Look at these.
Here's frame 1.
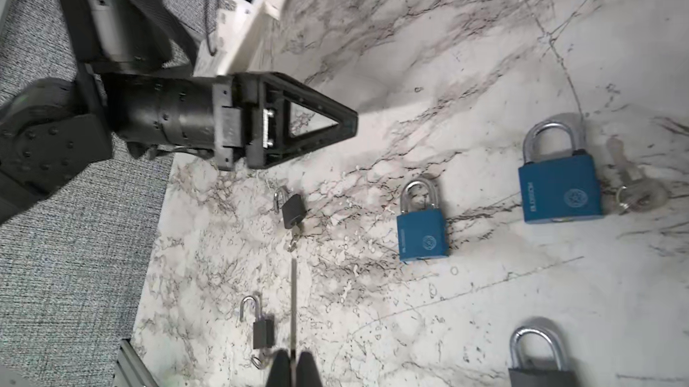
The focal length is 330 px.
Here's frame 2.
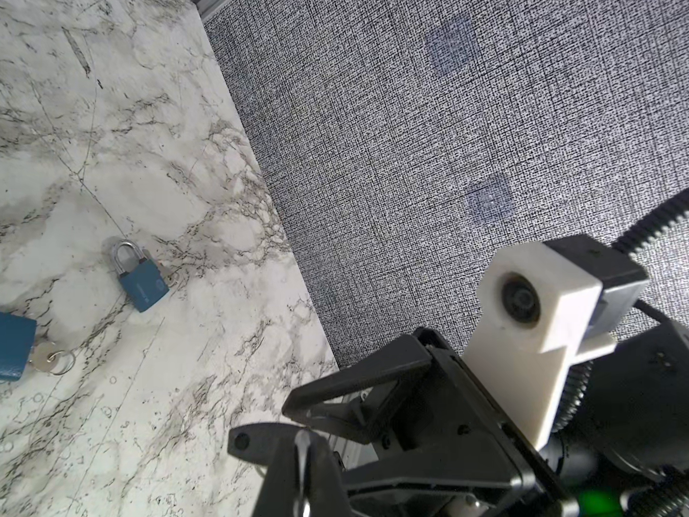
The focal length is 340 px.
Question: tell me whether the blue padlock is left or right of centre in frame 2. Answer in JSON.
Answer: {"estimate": "left"}

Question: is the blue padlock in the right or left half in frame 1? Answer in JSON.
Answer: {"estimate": "right"}

